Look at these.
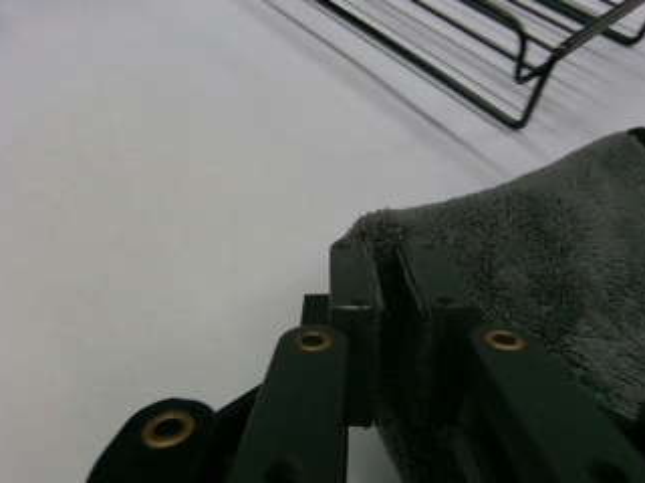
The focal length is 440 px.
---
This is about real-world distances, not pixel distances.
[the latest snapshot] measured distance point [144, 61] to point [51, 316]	153 mm.
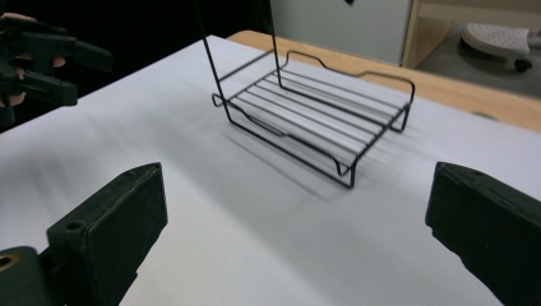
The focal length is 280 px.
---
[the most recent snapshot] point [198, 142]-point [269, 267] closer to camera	Point [269, 267].
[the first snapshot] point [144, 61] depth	245 mm.
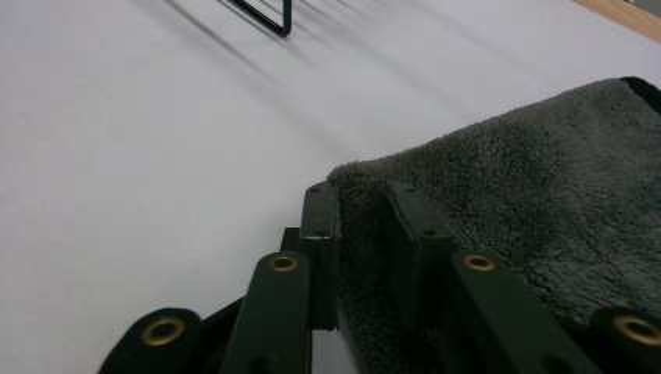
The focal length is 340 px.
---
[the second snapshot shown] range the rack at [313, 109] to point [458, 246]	316 mm.
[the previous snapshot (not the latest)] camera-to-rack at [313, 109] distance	384 mm.
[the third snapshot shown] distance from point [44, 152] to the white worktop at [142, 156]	34 mm.
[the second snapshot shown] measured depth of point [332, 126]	351 mm.
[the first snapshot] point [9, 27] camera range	267 mm.
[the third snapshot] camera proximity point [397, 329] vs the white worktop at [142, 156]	Point [397, 329].
